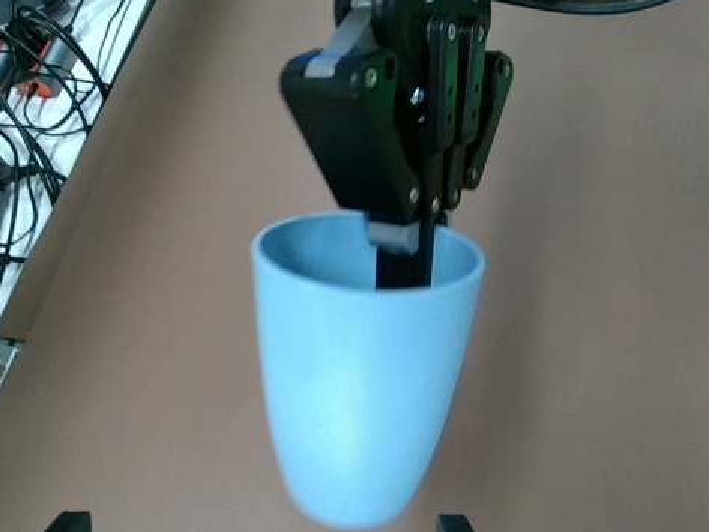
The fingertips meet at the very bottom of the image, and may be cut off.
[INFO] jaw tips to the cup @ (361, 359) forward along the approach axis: 8.6 cm
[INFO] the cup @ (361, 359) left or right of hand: right
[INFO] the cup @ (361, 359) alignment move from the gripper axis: right 3.5 cm / up 3.2 cm
